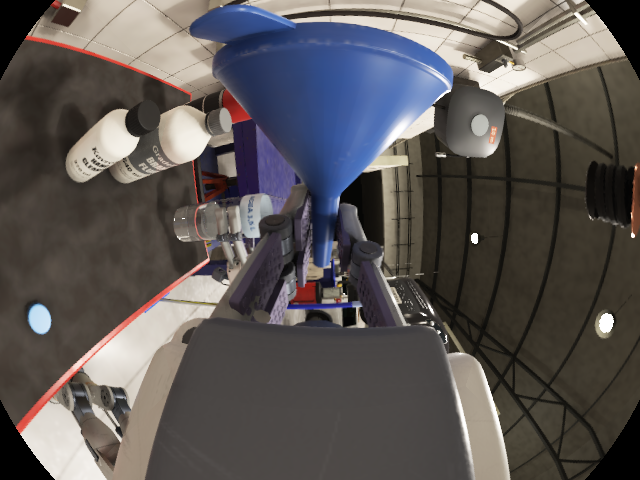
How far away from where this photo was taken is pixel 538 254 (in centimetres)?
319.4

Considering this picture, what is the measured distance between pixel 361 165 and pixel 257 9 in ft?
0.256

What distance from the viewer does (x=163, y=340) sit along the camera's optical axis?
3.433 feet

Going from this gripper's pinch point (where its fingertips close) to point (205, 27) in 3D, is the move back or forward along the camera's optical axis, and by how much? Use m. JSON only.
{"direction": "back", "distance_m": 0.106}

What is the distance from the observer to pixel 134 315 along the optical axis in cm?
25.0

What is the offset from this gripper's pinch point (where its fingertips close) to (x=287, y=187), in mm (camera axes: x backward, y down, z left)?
(-1191, -324, 208)

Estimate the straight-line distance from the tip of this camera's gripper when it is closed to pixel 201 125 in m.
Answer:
0.204

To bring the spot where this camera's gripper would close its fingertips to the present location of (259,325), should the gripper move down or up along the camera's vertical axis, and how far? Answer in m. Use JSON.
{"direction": "down", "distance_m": 0.017}

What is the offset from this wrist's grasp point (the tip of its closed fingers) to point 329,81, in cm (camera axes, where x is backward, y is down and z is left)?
(8.1, -3.9, -0.1)

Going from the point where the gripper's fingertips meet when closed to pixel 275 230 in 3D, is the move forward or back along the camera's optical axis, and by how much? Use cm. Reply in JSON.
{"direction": "back", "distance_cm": 4.6}

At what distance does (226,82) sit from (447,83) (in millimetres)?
85

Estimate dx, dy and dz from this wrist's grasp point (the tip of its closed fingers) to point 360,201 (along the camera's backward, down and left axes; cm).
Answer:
(-2898.6, -531.4, -559.6)

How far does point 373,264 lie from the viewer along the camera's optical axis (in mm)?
91

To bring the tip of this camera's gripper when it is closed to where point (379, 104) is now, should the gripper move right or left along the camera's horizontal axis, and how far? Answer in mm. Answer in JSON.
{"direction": "right", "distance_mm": 17}

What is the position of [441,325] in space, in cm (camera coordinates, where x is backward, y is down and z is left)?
(-224.9, 106.7, -151.6)

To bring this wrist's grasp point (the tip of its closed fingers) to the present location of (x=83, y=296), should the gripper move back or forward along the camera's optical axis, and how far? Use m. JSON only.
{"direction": "forward", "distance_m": 0.021}

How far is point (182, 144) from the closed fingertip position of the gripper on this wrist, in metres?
0.206

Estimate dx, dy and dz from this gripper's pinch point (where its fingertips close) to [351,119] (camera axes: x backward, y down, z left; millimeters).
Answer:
(67, -34, -9)

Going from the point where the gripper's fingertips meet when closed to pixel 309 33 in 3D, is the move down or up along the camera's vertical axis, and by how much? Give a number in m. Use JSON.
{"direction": "up", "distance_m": 0.045}

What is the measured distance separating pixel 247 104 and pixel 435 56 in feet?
0.232
